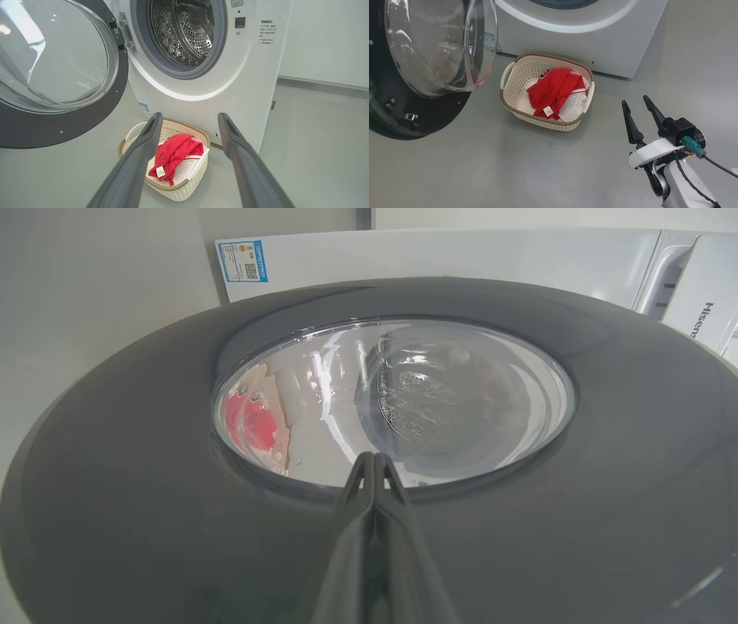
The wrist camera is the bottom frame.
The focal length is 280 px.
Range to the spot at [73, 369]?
Approx. 37.2 cm.
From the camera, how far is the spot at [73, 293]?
Approx. 36.1 cm.
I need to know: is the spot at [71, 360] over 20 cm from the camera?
Yes.
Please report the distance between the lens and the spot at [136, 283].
Approx. 43.3 cm.
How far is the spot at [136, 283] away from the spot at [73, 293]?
Approx. 9.0 cm.
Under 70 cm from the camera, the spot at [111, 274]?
Yes.
